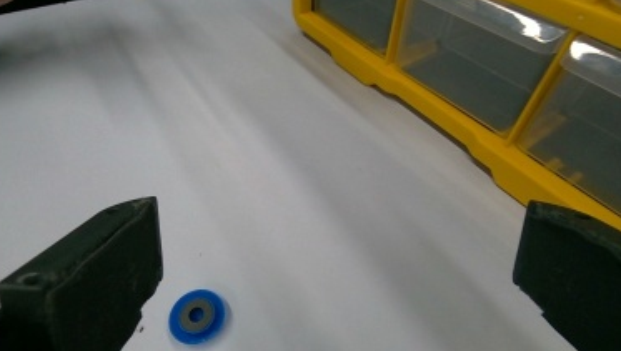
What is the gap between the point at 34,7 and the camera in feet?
1.445

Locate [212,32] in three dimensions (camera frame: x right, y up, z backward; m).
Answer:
(-0.110, 0.161, -0.406)

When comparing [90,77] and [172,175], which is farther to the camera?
[90,77]

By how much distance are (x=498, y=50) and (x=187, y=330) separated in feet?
0.825

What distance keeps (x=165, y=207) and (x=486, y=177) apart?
23.0 centimetres

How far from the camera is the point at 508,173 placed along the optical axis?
25.1 centimetres

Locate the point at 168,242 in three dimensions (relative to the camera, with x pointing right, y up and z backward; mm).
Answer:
(-90, -42, -227)

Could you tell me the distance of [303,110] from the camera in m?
0.316

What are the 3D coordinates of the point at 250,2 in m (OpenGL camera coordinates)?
(-0.076, 0.219, -0.458)

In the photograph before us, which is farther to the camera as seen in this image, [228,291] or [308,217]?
[308,217]

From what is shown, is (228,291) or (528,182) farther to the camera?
(528,182)

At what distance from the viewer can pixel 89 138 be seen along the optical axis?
0.289 m

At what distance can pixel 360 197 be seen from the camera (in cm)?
25.3

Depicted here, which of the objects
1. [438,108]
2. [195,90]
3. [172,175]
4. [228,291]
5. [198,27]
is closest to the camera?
[228,291]

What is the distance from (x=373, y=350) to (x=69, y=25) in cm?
46.7

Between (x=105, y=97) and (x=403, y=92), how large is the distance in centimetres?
26.6

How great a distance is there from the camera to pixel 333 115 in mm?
312

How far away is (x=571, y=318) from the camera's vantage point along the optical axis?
7.1 cm

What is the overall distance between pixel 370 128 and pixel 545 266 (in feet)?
0.764

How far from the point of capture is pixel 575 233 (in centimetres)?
7.0

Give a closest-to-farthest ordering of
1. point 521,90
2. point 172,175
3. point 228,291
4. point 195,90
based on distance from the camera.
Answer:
point 228,291 → point 521,90 → point 172,175 → point 195,90

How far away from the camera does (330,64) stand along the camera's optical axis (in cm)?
36.5

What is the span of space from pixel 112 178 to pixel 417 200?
21.9cm
